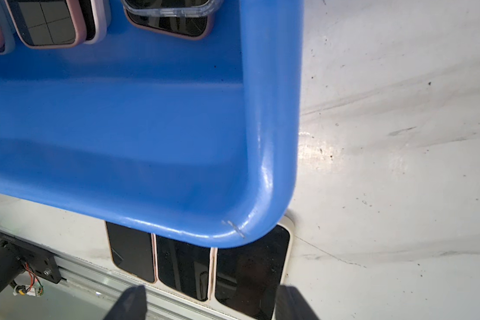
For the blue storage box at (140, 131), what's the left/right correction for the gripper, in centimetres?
left 5.2
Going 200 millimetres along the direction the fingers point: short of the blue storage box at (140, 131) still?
No
